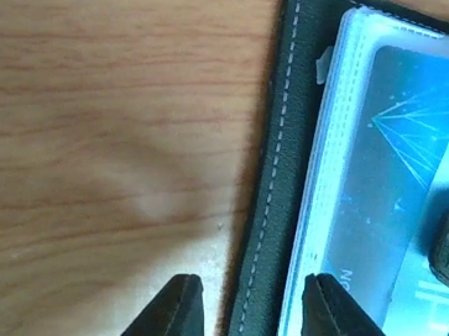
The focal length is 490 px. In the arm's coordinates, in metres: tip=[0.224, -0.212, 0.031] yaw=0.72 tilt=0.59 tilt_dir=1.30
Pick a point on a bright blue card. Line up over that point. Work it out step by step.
Bright blue card: at (446, 200)
Going straight down, the gripper lands at: (207, 266)
Gap right in the image ≈ 0.054 m
Gap up in the image ≈ 0.014 m
Image right, in the arm's axes = (cos(yaw), sin(yaw)) = (cos(0.72), sin(0.72)) = (0.752, 0.659)
Image up, in the arm's axes = (-sin(yaw), cos(yaw)) = (-0.659, 0.752)
Move = gap right × image right + gap up × image up = 0.054 × (0.752, 0.659) + 0.014 × (-0.659, 0.752) = (0.031, 0.046) m
Target = tip + move = (0.224, -0.212) + (0.031, 0.046) = (0.255, -0.166) m
Length of the move = √(0.031² + 0.046²) = 0.055 m
Lined up already (within 0.02 m)? 0.055 ≥ 0.02, so no
